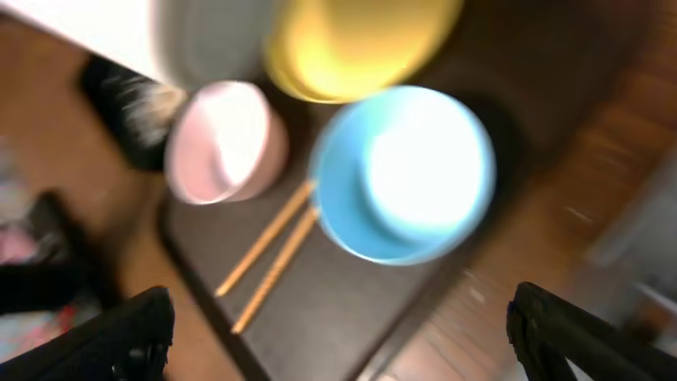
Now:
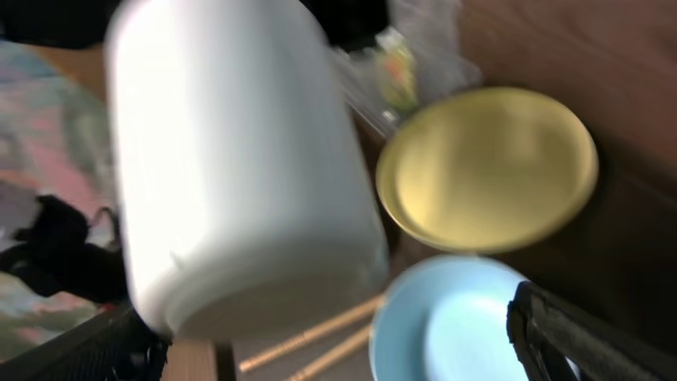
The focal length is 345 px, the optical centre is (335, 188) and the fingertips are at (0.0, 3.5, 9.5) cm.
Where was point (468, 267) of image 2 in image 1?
[388, 96]
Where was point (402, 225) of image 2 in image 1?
[308, 98]
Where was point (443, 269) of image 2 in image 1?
[366, 105]
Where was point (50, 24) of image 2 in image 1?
out of view
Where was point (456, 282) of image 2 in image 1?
[380, 117]
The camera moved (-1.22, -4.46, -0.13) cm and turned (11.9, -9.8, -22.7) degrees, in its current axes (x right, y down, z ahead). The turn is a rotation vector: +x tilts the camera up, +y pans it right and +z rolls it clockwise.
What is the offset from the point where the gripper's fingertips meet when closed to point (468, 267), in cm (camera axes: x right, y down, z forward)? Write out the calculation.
Match in image 1: (388, 96)
Lens distortion: small
Corrected for the turn = (388, 96) rotated by (-11.9, 9.8, 22.7) degrees = (466, 205)
Parallax in y = 205 - 267 = -62 px
Pixels from centre = 205 - 188 = 17 px
Depth = (focal length * move down - pixels from centre * move ahead) / parallax = (345 * (-4.46) - 17 * (-0.13)) / (-62) = (-1538.7 - (-2.21)) / (-62) = -1536.49 / (-62) = 24.8 cm
Right of the camera = (x - centre x) * depth / focal length = (468 - 335) * 24.8 / 345 = 9.6 cm
Down from the camera = (y - centre y) * depth / focal length = (267 - 188) * 24.8 / 345 = 5.7 cm
From the fingertips = (right, down, depth) - fingertips = (9.6, 5.7, 24.8) - (0.0, 3.5, 9.5) = (9.6, 2.2, 15.3) cm
Is that point where the fingertips would close? no
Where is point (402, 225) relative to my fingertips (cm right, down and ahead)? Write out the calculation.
Match in image 1: (308, 98)
Lens distortion: small
Corrected for the turn = (308, 98) rotated by (-11.9, 9.8, 22.7) degrees = (388, 178)
Parallax in y = 178 - 225 = -47 px
Pixels from centre = 178 - 188 = -10 px
Depth = (focal length * move down - pixels from centre * move ahead) / parallax = (345 * (-4.46) - (-10) * (-0.13)) / (-47) = (-1538.7 - 1.3) / (-47) = -1540 / (-47) = 32.8 cm
Right of the camera = (x - centre x) * depth / focal length = (402 - 335) * 32.8 / 345 = 6.4 cm
Down from the camera = (y - centre y) * depth / focal length = (225 - 188) * 32.8 / 345 = 3.5 cm
From the fingertips = (right, down, depth) - fingertips = (6.4, 3.5, 32.8) - (0.0, 3.5, 9.5) = (6.4, 0.0, 23.3) cm
Is that point where the fingertips would close? no
